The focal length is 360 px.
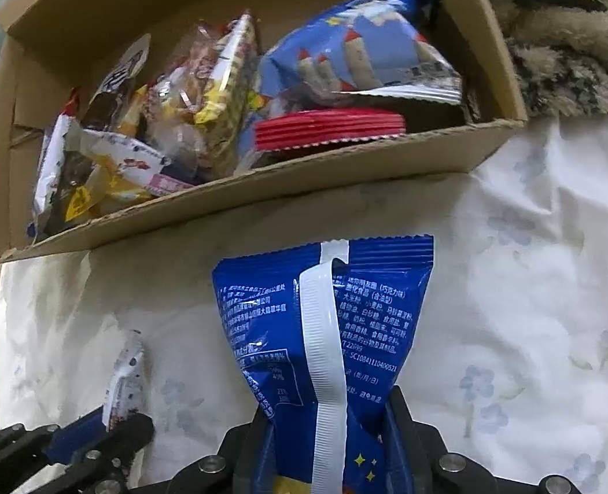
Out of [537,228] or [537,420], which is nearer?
[537,420]

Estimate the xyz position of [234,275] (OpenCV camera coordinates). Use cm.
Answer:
(-2.2, 0.9, 11.3)

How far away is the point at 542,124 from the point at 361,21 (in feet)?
0.40

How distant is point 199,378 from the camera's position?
17.9 centimetres

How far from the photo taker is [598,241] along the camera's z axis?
128mm

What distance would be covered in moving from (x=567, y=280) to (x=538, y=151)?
0.07 metres

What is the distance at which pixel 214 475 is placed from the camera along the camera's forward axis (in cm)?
6.8

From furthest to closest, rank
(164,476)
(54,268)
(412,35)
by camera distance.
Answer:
(54,268) > (164,476) > (412,35)

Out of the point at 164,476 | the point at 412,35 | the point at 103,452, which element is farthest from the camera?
the point at 164,476

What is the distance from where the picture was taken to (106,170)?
0.16 meters

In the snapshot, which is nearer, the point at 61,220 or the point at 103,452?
the point at 103,452

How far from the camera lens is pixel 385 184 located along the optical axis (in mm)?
180

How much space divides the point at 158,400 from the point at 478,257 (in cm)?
18.9

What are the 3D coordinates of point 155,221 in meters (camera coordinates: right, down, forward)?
(-0.076, -0.015, 0.174)

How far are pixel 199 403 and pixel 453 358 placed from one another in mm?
133

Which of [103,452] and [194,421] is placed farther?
[194,421]

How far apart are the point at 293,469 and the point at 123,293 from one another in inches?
6.92

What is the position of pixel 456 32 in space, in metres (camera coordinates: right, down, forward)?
(0.061, -0.095, 0.123)

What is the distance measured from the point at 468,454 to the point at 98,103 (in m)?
0.31

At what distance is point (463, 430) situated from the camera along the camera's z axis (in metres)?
0.13

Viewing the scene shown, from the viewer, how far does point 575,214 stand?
0.14 metres

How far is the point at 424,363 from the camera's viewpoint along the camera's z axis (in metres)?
0.14

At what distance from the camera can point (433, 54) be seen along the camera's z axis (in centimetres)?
9.7
